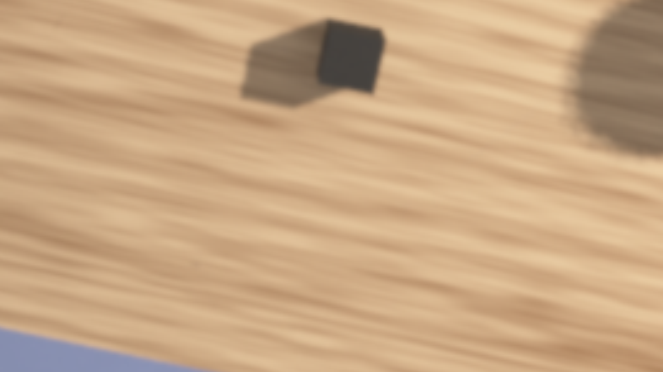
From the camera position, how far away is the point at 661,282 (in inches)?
18.15

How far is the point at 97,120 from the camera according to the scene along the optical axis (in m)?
0.430

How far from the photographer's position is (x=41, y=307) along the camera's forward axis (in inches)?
17.81

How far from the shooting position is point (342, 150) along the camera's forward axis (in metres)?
0.438

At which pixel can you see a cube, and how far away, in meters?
[350, 56], 0.407 meters

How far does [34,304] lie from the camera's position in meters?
0.452
